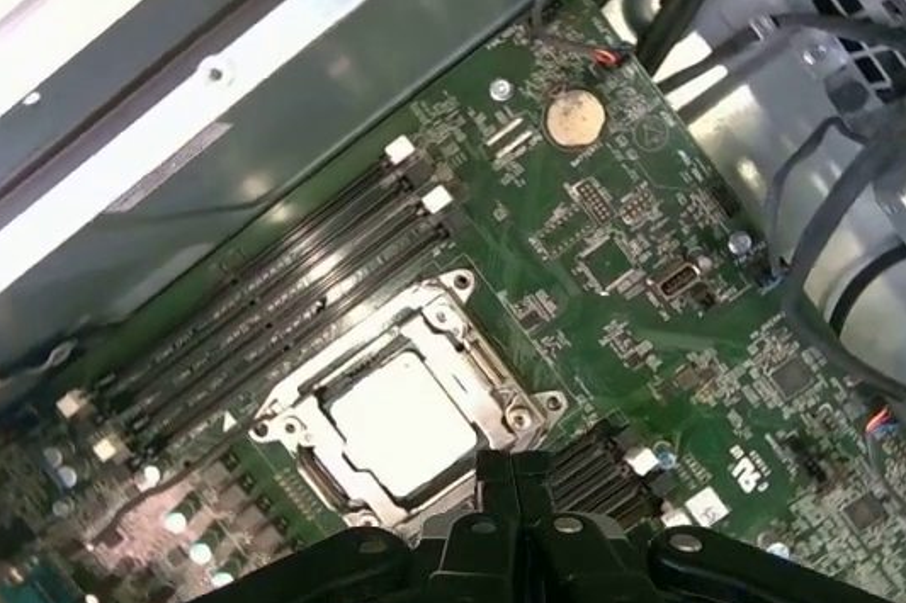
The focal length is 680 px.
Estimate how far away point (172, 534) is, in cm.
25.5
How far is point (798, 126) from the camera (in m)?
0.25
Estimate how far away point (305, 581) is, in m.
0.10
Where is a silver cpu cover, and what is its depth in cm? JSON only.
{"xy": [390, 413], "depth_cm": 24.0}
